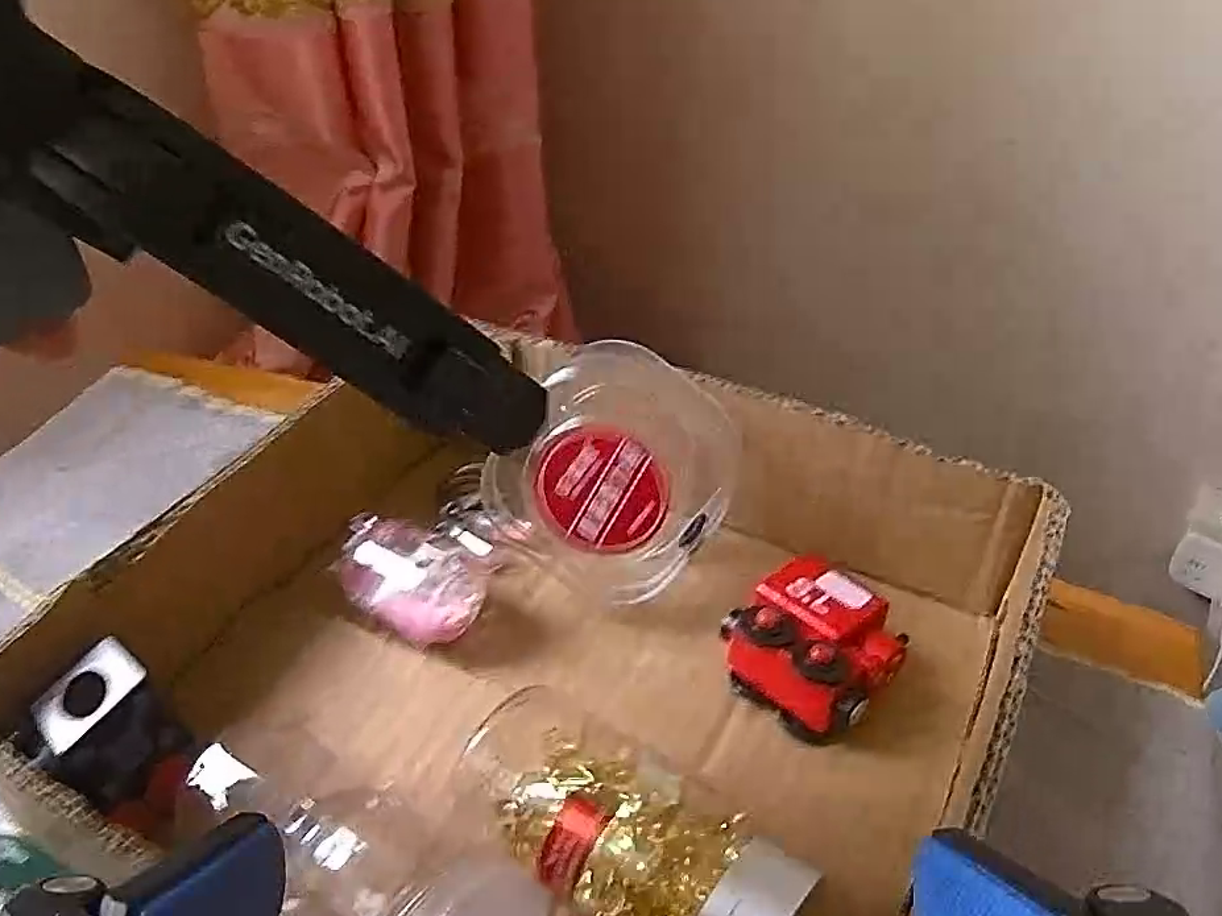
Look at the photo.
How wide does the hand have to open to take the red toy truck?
About 47 millimetres

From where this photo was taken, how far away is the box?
About 325 millimetres

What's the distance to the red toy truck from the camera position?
About 294 millimetres

